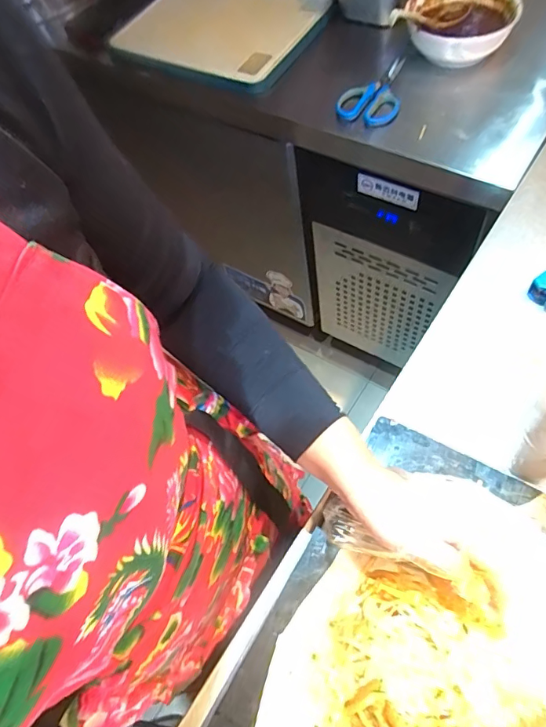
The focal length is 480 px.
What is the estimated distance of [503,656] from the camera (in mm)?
364

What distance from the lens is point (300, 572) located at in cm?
43.6

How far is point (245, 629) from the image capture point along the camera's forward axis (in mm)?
445

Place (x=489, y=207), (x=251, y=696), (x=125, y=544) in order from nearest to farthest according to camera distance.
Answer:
(x=125, y=544) < (x=251, y=696) < (x=489, y=207)

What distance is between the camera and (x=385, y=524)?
0.346 metres

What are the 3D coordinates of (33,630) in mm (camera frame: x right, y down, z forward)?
(-93, 104, 185)

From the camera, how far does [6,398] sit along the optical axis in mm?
175

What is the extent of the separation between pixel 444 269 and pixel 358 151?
264mm

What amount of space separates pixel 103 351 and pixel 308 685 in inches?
12.91

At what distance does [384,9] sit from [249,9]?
27.0cm

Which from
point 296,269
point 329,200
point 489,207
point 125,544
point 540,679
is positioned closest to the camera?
point 125,544

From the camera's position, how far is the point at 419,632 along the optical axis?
37.3cm

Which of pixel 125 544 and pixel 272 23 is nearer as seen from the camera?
pixel 125 544

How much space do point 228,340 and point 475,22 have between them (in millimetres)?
768

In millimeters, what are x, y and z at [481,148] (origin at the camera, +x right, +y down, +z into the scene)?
(306, -314, 700)

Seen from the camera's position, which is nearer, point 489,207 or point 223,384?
point 223,384

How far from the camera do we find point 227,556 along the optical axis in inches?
16.82

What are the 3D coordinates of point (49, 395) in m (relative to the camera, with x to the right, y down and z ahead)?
(-0.087, 0.013, 0.190)

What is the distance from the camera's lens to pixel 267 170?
92.2 cm

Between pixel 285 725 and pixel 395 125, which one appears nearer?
pixel 285 725

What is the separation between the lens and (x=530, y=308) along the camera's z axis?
58.8cm

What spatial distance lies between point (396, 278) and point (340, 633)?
0.726 m

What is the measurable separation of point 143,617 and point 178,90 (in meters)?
0.901
